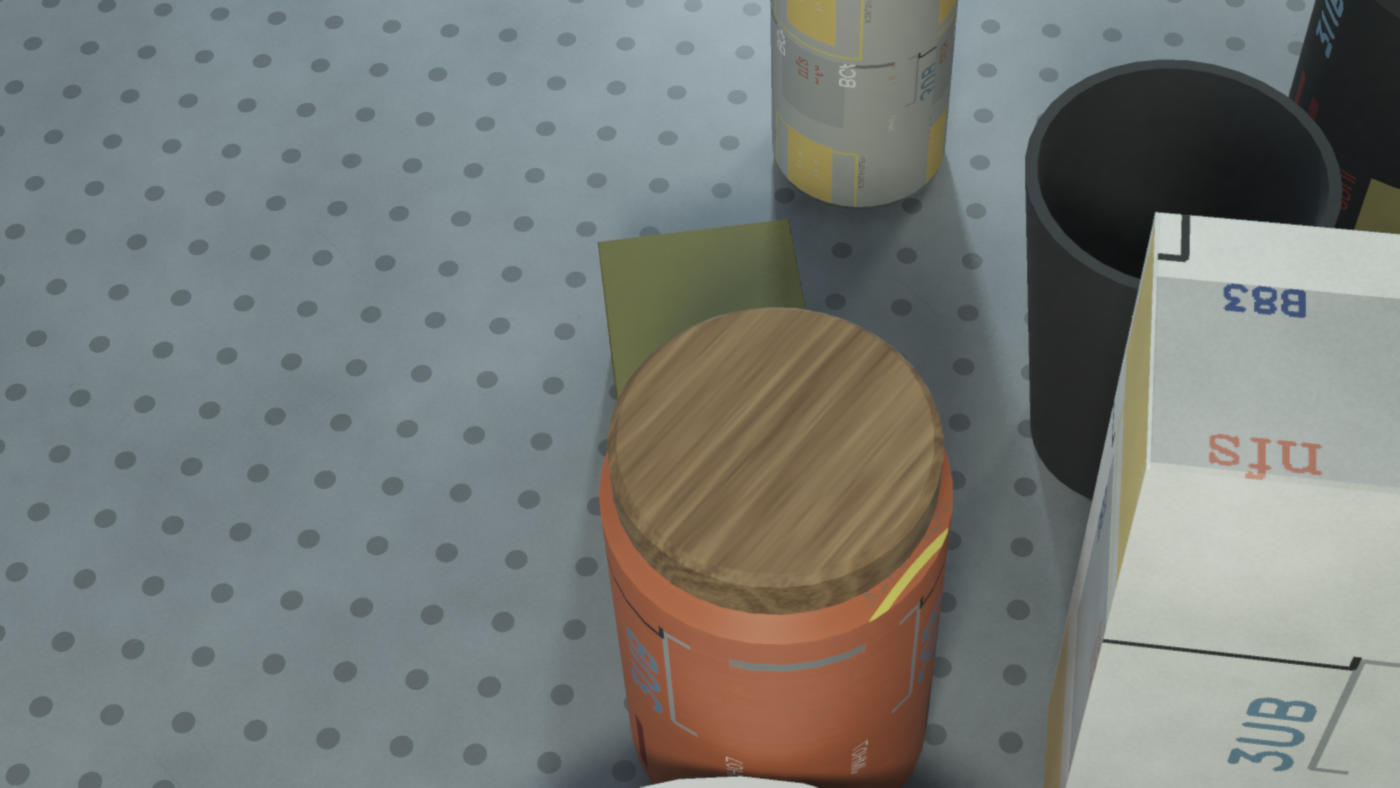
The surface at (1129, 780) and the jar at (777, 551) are 10 centimetres apart.
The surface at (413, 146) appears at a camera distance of 66 centimetres.
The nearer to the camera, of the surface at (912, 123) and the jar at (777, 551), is the jar at (777, 551).
